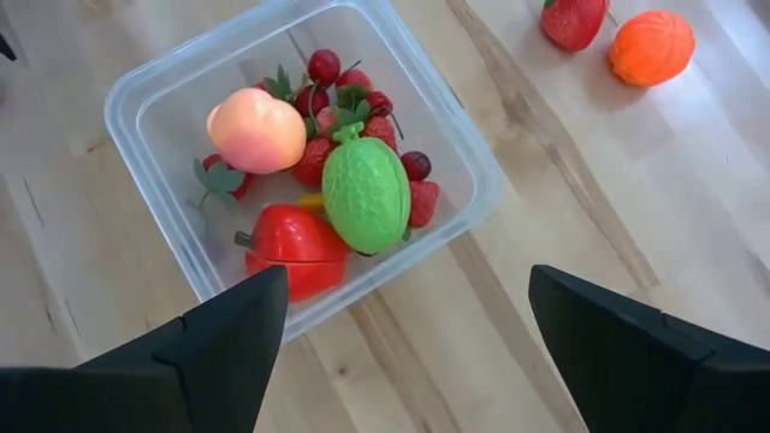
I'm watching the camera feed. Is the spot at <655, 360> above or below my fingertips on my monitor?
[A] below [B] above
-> A
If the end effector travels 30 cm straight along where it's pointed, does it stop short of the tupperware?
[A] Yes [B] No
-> B
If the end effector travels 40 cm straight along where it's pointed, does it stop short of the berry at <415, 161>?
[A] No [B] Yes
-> A
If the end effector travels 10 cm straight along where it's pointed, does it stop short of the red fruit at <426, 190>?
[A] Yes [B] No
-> A
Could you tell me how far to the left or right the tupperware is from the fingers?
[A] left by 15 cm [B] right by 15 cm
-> A
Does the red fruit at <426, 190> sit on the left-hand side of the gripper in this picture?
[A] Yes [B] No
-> B
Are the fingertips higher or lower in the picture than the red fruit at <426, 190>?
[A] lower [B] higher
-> A
